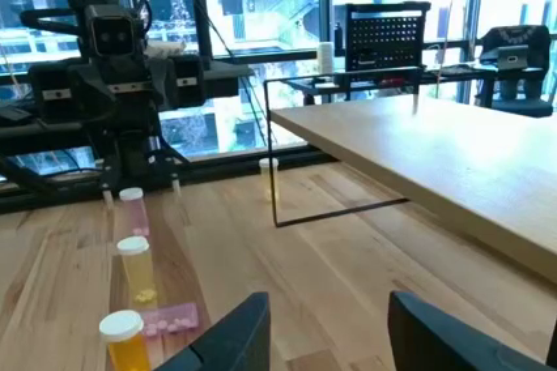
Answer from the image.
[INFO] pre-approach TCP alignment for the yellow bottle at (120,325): left by 12.4 centimetres / down by 9.5 centimetres
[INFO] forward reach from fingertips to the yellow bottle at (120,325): 13.9 centimetres
